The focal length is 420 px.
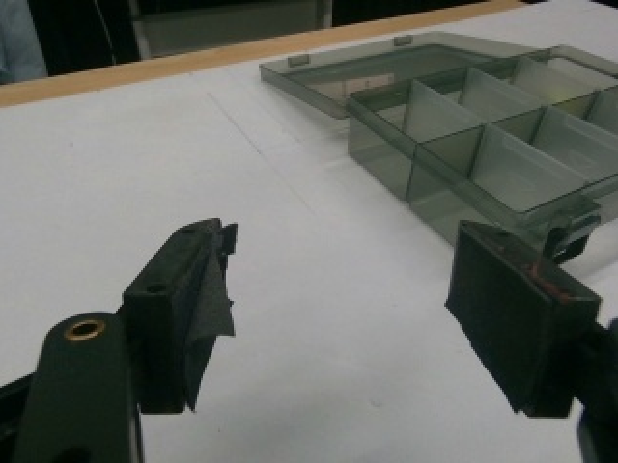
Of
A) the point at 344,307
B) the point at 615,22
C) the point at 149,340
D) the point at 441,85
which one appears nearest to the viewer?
the point at 149,340

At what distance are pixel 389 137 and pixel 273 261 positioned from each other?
3.61 inches

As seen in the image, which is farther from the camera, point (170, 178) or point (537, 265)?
point (170, 178)

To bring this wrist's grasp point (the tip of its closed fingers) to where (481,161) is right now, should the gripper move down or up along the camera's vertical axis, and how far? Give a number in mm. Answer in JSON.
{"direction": "up", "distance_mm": 47}

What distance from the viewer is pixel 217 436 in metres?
0.14

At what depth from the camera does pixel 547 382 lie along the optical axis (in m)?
0.07

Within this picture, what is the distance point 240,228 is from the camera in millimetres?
225

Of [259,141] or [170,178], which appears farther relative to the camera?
[259,141]

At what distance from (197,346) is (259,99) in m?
0.29

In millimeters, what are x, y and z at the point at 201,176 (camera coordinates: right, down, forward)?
(-67, -34, 259)

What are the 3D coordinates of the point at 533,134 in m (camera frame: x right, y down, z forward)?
(0.136, -0.059, 0.256)

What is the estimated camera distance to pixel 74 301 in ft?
0.61

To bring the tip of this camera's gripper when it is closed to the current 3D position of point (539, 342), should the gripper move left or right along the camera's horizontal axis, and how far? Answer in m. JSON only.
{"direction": "right", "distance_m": 0.032}

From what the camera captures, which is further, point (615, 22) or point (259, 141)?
point (615, 22)

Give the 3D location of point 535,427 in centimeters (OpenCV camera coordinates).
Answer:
(8.1, 7.0, 15.1)

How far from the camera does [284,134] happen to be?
299 millimetres

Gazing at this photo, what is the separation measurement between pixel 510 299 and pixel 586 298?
1.3 centimetres

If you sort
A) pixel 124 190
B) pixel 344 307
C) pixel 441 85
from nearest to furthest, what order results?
pixel 344 307 → pixel 124 190 → pixel 441 85

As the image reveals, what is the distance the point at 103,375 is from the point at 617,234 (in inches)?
10.27

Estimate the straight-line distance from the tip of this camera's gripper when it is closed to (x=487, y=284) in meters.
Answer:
0.04

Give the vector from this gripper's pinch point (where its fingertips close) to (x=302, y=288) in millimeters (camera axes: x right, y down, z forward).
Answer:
(-10, 19, 82)

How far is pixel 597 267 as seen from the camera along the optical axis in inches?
8.29

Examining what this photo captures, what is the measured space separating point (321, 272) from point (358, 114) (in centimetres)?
10.2

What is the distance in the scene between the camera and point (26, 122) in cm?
30.7

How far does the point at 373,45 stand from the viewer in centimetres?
41.8

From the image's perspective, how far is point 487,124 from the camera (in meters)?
0.23

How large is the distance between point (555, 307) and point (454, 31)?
0.49 metres
